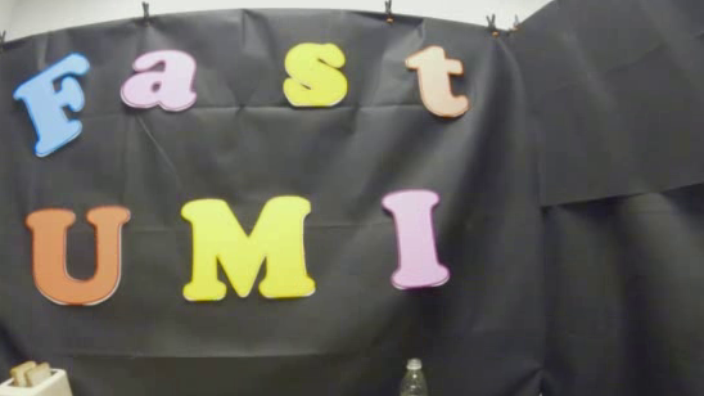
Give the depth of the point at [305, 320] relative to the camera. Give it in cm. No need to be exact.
around 103 centimetres
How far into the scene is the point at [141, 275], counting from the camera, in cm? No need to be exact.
around 97 centimetres
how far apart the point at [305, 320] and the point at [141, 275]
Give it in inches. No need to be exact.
around 18 inches
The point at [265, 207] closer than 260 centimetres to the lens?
yes
